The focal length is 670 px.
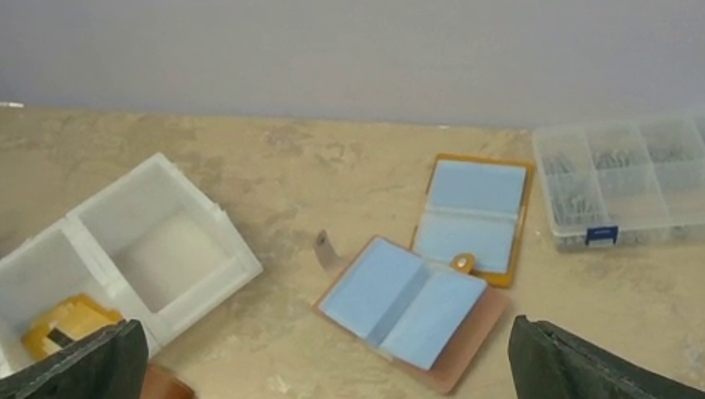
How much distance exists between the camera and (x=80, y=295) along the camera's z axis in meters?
0.711

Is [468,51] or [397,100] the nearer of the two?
[468,51]

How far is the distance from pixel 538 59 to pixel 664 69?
0.388 feet

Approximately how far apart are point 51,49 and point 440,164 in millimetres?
559

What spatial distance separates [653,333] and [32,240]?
597 millimetres

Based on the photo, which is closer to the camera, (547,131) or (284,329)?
(284,329)

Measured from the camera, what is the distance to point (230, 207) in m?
0.763

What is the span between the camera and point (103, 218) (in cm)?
70.9

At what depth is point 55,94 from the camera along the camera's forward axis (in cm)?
96.4

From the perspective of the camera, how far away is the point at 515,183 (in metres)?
0.689

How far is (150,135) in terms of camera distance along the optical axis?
0.883 m

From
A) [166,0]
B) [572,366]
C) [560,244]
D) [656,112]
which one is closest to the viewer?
[572,366]

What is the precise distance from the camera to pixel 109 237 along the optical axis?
724 mm

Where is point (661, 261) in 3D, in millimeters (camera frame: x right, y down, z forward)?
(278, 56, 607)

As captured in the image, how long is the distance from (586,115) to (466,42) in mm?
153

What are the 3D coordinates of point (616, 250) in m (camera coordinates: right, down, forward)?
(0.245, 0.047, 0.624)

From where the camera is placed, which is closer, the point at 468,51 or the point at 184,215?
the point at 468,51

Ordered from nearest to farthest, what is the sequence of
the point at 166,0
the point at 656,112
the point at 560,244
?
the point at 560,244 → the point at 656,112 → the point at 166,0

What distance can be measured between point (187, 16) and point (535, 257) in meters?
0.475

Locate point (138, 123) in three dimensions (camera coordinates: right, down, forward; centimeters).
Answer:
(-29.5, -10.5, 90.6)

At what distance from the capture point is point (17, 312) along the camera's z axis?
690mm

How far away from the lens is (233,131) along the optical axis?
2.802 ft

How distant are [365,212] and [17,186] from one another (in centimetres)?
48.6
